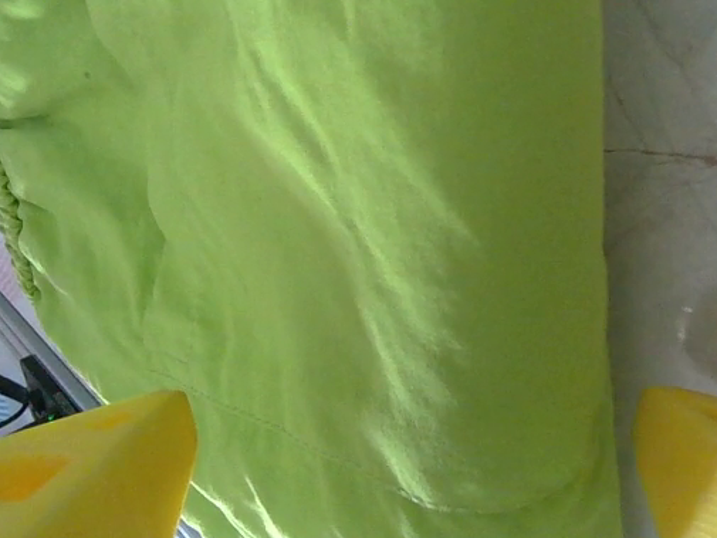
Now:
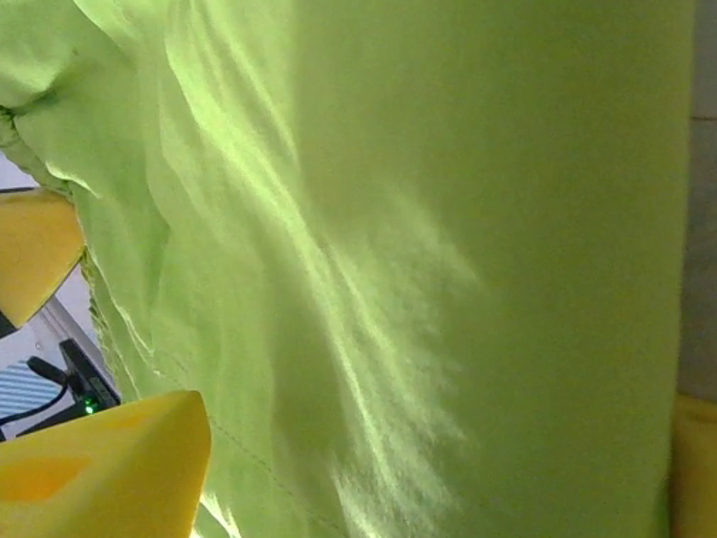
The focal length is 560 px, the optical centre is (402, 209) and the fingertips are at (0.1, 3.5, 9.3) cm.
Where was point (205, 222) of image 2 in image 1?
[209, 229]
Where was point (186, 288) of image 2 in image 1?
[186, 289]
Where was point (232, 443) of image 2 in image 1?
[241, 416]
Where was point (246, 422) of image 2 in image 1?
[257, 395]
